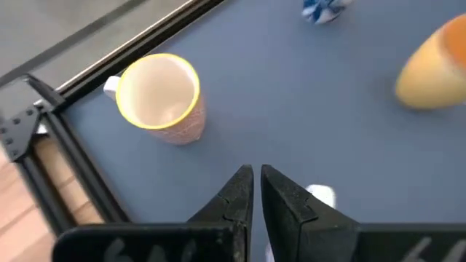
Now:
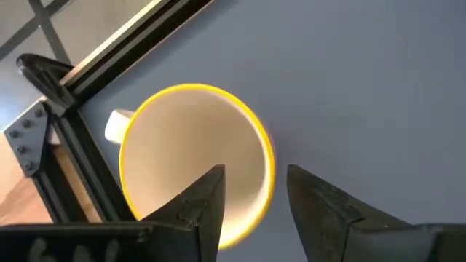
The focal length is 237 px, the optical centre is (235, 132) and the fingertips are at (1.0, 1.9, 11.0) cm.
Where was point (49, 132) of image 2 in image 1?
[37, 126]
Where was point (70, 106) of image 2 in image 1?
[61, 104]
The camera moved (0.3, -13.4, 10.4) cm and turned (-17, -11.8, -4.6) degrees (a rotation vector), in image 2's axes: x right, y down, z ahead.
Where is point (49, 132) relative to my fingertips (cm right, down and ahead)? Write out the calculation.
Same point in image 1: (37, 126)
Lens distortion: small
Without the rotation = (37, 126) rotated by (17, 11.8, 4.6) degrees = (104, 45)
Disparity in y = 45 - 132 = -87 px
Pixels from centre = 45 - 132 = -87 px
Depth = (focal length * move down - pixels from centre * move ahead) / disparity = (237 * (-13.4) - (-87) * 10.4) / (-87) = (-3175.8 - (-904.8)) / (-87) = -2271 / (-87) = 26.1 cm
Right of the camera ~ -20.8 cm
Down from the camera ~ 0.0 cm
Offset = (right, down, depth) - fingertips = (-20.8, 0.0, 26.1) - (1.0, 1.9, 11.0) = (-21.8, -1.9, 15.1) cm
Would closing now pinch that exact spot? no
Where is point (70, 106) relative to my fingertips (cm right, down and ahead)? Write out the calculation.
Same point in image 1: (61, 104)
Lens distortion: small
Without the rotation = (61, 104) rotated by (17, 11.8, 4.6) degrees = (122, 24)
Disparity in y = 24 - 106 = -82 px
Pixels from centre = 24 - 132 = -108 px
Depth = (focal length * move down - pixels from centre * move ahead) / disparity = (237 * (-13.4) - (-108) * 10.4) / (-82) = (-3175.8 - (-1123.2)) / (-82) = -2052.6 / (-82) = 25.0 cm
Right of the camera = (x - centre x) * depth / focal length = (70 - 235) * 25.0 / 237 = -17.4 cm
Down from the camera = (y - centre y) * depth / focal length = (106 - 132) * 25.0 / 237 = -2.7 cm
Offset = (right, down, depth) - fingertips = (-17.4, -2.7, 25.0) - (1.0, 1.9, 11.0) = (-18.4, -4.6, 14.0) cm
Would closing now pinch that exact spot? no
